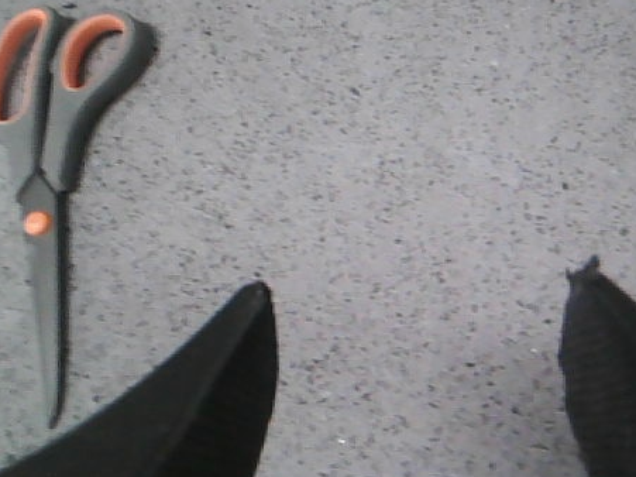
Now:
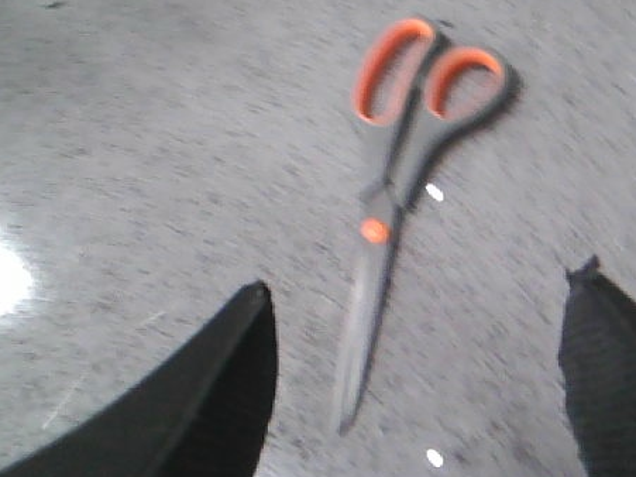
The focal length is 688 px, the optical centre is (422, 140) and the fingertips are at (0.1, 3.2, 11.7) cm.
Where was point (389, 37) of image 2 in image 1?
[9, 37]
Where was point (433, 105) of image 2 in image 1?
[68, 82]
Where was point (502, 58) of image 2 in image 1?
[129, 16]
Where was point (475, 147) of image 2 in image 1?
[127, 106]
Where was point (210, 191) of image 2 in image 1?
out of view
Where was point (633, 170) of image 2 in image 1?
[280, 69]
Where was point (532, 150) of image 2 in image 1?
[182, 88]
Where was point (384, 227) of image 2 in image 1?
[48, 216]
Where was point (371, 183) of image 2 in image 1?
[24, 181]
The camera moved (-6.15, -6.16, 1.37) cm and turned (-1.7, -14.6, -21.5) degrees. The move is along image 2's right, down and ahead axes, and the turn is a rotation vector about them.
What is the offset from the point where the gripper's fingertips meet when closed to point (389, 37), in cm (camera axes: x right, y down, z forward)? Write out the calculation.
Match in image 1: (9, 37)
Lens distortion: small
Without the rotation = (9, 37) rotated by (1.7, 14.6, 21.5) degrees = (276, -73)
Parallax in x = 276 - 389 = -113 px
Pixels from centre = 276 - 422 = -146 px
Depth = (focal length * move right - pixels from centre * move ahead) / parallax = (688 * (-6.15) - (-146) * 1.37) / (-113) = (-4231.2 - (-200.02)) / (-113) = -4031.18 / (-113) = 35.7 cm
Right of the camera = (x - centre x) * depth / focal length = (389 - 422) * 35.7 / 688 = -1.7 cm
Down from the camera = (y - centre y) * depth / focal length = (37 - 140) * 35.7 / 688 = -5.3 cm
From the fingertips = (right, down, depth) - fingertips = (-1.7, -5.3, 35.7) - (0.1, 3.2, 11.7) = (-1.8, -8.5, 24.0) cm
Would closing now pinch that exact spot? no
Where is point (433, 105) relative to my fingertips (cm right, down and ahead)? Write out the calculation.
Match in image 1: (68, 82)
Lens distortion: small
Without the rotation = (68, 82) rotated by (1.7, 14.6, 21.5) degrees = (307, -18)
Parallax in x = 307 - 433 = -126 px
Pixels from centre = 307 - 422 = -115 px
Depth = (focal length * move right - pixels from centre * move ahead) / parallax = (688 * (-6.15) - (-115) * 1.37) / (-126) = (-4231.2 - (-157.55)) / (-126) = -4073.65 / (-126) = 32.3 cm
Right of the camera = (x - centre x) * depth / focal length = (433 - 422) * 32.3 / 688 = 0.5 cm
Down from the camera = (y - centre y) * depth / focal length = (105 - 140) * 32.3 / 688 = -1.6 cm
From the fingertips = (right, down, depth) - fingertips = (0.5, -1.6, 32.3) - (0.1, 3.2, 11.7) = (0.4, -4.8, 20.6) cm
Would closing now pinch that exact spot? no
